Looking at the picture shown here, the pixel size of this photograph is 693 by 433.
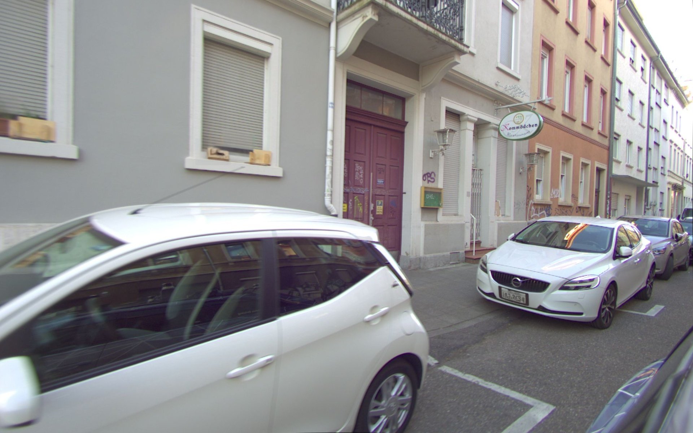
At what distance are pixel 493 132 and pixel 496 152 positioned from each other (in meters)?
0.53

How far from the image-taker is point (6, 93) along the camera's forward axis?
3785 millimetres

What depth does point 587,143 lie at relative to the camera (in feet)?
49.7

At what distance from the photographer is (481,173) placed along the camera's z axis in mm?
10308

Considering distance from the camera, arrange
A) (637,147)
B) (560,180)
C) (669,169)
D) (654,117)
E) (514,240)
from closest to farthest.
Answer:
(514,240), (560,180), (637,147), (654,117), (669,169)

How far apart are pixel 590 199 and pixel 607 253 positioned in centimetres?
1278

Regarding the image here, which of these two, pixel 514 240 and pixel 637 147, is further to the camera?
pixel 637 147

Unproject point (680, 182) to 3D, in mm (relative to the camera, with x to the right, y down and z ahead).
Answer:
(28425, -2380, 30031)

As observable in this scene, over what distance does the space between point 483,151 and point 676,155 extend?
31070mm

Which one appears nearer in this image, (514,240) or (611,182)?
(514,240)

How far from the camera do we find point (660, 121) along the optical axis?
2532 centimetres

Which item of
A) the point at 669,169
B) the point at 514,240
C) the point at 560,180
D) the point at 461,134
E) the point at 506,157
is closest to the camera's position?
the point at 514,240

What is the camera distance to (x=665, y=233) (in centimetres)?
894

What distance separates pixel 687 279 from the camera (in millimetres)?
8386

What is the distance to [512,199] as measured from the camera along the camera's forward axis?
37.1 ft

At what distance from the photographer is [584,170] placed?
51.7ft

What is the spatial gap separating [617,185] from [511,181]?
1137cm

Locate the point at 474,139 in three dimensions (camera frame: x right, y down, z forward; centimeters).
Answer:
(359, -191, 974)

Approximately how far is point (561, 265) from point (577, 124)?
12130mm

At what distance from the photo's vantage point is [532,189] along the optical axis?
11.9 metres

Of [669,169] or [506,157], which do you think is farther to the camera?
[669,169]

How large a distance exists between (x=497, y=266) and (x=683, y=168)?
131 ft

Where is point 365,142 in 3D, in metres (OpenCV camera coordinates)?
(0.49, -1.40, 7.41)
